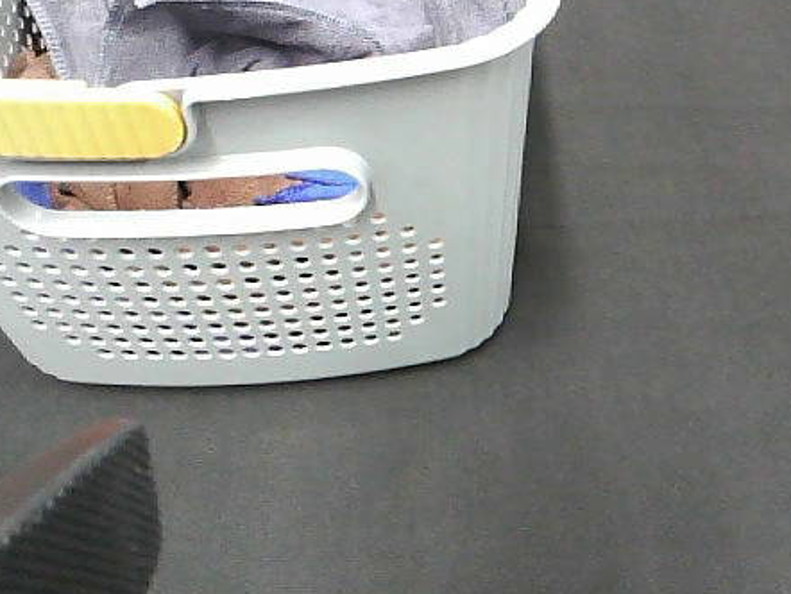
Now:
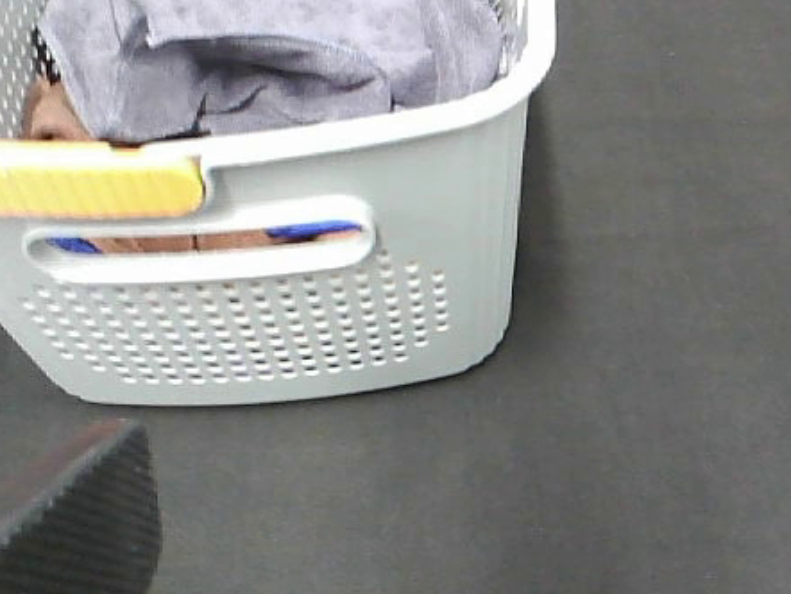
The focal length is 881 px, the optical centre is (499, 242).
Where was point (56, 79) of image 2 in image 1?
[42, 51]
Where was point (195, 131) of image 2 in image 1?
hidden
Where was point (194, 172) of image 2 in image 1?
[174, 107]
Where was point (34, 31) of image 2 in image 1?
[21, 1]
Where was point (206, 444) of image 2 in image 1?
[187, 428]
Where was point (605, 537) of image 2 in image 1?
[609, 529]
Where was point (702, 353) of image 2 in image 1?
[710, 340]
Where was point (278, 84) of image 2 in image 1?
[272, 58]
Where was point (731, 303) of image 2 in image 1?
[740, 290]
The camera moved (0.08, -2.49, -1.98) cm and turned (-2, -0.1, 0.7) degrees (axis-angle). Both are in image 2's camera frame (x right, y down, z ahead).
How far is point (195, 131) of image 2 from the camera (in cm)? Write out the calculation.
Same point in image 1: hidden, so can't triangulate
Estimated depth ≈ 46.4 cm
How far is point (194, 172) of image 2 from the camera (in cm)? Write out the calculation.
Same point in image 1: (174, 107)
Lens distortion: small
Without the rotation = (174, 107) rotated by (2, 0.1, -0.7) degrees = (172, 79)
Shift in y = 79 − 172 = -93 px
Pixels from centre = 79 − 242 = -163 px
Depth = (focal length × move down − pixels from centre × move ahead) / shift = (881 × (-2.49) − (-163) × (-1.98)) / (-93) = (-2193.69 − 322.74) / (-93) = -2516.43 / (-93) = 27.1 cm
